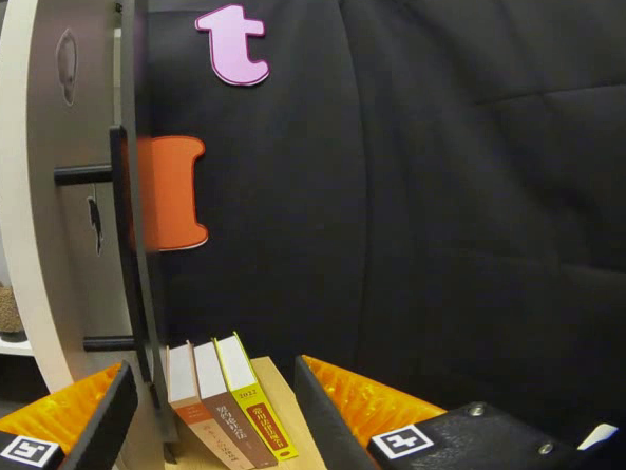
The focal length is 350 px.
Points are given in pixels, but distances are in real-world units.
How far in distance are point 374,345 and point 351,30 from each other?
1152 millimetres

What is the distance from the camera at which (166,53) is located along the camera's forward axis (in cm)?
67.3

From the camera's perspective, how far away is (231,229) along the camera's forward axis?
0.827 m

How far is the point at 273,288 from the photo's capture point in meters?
0.906

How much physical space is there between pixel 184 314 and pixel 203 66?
0.738 meters

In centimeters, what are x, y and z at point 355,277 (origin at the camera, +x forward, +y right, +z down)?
(100.7, 13.1, 14.3)

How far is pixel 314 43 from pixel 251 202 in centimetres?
57.1

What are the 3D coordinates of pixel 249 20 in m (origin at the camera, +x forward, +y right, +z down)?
(0.756, -0.129, -0.675)

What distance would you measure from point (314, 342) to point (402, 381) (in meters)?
0.330

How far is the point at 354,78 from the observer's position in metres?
0.926

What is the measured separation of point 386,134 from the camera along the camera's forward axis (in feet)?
3.089

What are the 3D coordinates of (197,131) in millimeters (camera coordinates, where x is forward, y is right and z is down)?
(748, -271, -287)

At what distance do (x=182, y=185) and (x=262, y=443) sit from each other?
64.1 cm

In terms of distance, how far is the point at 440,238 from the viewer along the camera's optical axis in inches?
33.79

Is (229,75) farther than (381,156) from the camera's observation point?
No

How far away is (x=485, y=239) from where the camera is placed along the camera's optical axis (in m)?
0.766

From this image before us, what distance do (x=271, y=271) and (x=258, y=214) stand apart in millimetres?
179

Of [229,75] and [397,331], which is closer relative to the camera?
[229,75]

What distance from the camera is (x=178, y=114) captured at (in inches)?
28.30

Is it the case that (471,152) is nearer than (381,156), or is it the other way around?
(471,152)

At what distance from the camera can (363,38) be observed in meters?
0.913
